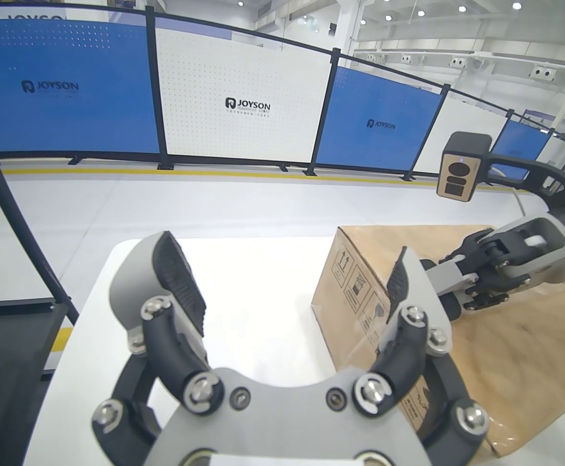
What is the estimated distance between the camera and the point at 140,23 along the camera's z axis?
1.514m

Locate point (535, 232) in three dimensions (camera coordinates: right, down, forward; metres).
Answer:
(0.188, -0.001, 0.151)

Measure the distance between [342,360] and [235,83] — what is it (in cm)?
221.5

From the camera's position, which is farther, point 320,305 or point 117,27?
point 117,27

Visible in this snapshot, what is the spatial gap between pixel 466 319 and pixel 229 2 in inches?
268.67

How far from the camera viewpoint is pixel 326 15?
4821 mm

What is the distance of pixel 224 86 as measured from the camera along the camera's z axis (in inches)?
74.82

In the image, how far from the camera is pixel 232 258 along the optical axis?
44.6cm

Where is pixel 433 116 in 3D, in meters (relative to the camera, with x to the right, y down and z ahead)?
(1.777, -1.383, 2.583)

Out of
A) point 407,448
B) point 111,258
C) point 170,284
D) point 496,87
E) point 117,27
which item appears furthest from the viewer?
point 496,87

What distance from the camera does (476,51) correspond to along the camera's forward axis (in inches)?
164.50

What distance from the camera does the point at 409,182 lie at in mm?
2952

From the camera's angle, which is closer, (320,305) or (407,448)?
(407,448)

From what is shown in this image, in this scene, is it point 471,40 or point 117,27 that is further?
point 471,40

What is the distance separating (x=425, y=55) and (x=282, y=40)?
15.242ft

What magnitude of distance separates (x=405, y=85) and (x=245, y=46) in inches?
65.26

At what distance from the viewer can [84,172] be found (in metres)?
1.832

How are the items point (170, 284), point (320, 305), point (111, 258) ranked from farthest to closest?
point (111, 258) > point (320, 305) > point (170, 284)

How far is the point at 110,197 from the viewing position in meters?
1.614

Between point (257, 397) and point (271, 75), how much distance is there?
2362 mm

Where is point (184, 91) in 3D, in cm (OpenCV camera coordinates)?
(-79.4, -114.4, 183.9)

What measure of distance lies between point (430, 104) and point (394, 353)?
3.286 m

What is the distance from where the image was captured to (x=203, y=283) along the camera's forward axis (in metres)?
0.385
